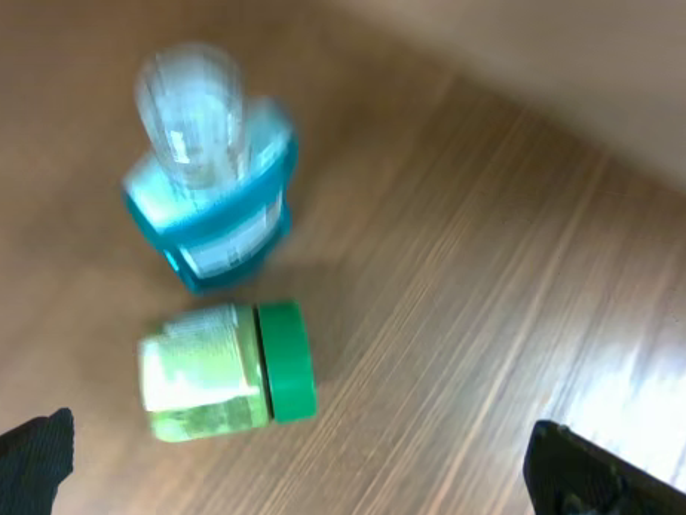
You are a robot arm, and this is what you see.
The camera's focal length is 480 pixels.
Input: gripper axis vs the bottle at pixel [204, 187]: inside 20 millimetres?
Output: No.
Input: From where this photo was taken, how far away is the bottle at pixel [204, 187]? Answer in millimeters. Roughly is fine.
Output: 189 millimetres.
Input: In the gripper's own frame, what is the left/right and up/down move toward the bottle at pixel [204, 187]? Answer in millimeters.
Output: 36 millimetres left, 21 millimetres up.
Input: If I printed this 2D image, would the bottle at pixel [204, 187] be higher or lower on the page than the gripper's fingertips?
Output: Higher.
